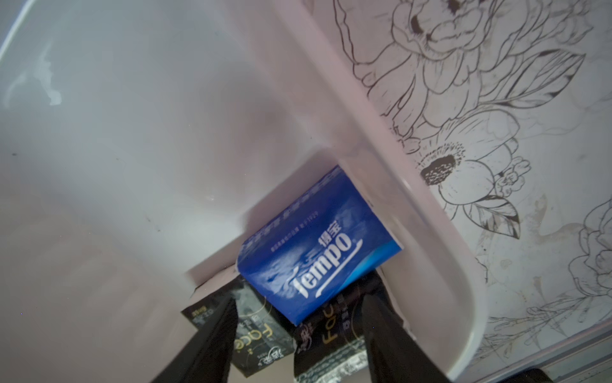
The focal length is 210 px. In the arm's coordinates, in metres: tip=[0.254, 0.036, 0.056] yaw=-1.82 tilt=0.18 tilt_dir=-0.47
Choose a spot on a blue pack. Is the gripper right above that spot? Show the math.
Blue pack: pixel (326, 241)
Going straight down, the gripper lands at: (300, 280)
Gap right in the picture ≈ 0.013 m
Gap up in the picture ≈ 0.021 m
Picture right, in the arm's axes = (cos(yaw), sin(yaw)) = (cos(-1.82), sin(-1.82)) = (-0.247, -0.969)
Picture up, in the arm's axes = (-sin(yaw), cos(yaw)) = (0.969, -0.247)
Move = gap right * picture right + gap up * picture up = 0.013 * (-0.247, -0.969) + 0.021 * (0.969, -0.247) = (0.017, -0.018) m
Target = tip + move = (0.254, 0.036) + (0.017, -0.018) = (0.271, 0.018) m
Distance to move = sqrt(0.017^2 + (-0.018)^2) = 0.025 m
Lined up (within 0.02 m)? 0.025 >= 0.02, so no
